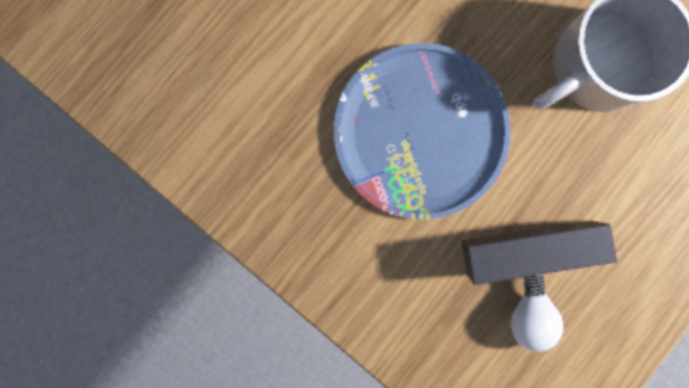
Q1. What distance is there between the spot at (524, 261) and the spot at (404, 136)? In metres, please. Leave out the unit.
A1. 0.136

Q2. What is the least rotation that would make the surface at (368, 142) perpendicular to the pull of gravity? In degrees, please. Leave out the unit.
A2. 0

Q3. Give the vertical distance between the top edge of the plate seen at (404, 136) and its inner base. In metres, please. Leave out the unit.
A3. 0.008

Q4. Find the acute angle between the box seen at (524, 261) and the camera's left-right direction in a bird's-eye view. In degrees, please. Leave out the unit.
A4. 9

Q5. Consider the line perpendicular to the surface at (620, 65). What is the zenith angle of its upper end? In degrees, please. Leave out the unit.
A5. 0

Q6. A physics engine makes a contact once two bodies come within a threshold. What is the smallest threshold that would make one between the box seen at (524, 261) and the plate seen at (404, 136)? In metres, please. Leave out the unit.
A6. 0.022

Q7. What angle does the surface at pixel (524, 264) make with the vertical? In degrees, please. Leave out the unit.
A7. 90

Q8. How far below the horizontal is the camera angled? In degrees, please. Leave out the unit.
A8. 85

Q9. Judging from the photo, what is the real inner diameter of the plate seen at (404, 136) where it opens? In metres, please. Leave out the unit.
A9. 0.130

